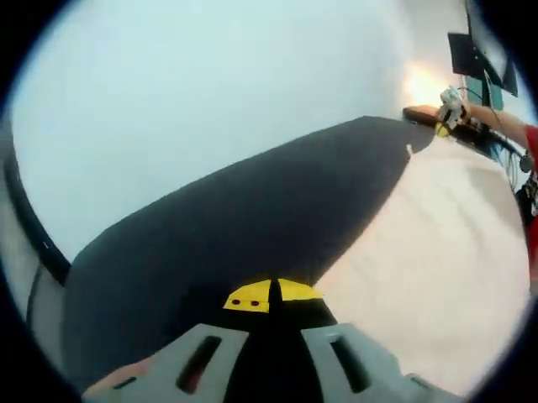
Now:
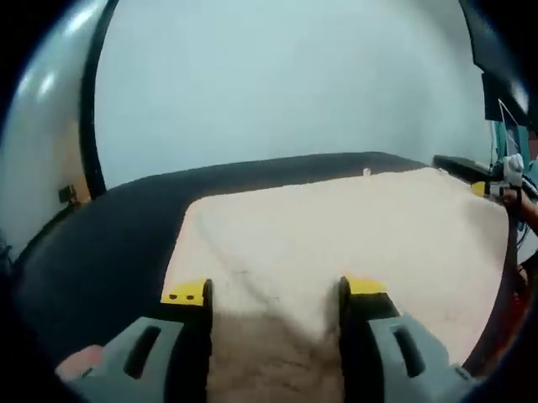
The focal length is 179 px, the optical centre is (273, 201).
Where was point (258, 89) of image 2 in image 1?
[246, 59]
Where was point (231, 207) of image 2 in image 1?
[388, 277]
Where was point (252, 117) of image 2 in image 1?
[244, 98]
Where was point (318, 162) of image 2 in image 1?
[343, 145]
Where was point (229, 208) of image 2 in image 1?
[388, 279]
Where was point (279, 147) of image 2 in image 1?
[281, 131]
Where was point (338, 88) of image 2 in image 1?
[329, 54]
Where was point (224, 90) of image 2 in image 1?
[200, 64]
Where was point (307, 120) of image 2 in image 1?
[305, 93]
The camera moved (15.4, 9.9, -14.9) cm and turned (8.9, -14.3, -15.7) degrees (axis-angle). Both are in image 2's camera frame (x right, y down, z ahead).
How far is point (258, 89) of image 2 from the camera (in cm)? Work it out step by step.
Match in image 1: (246, 59)
Lens distortion: too large to triangulate
Depth ≈ 50.1 cm
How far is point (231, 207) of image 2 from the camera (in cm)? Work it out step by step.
Match in image 1: (388, 277)
Lens distortion: too large to triangulate
Depth ≈ 22.8 cm
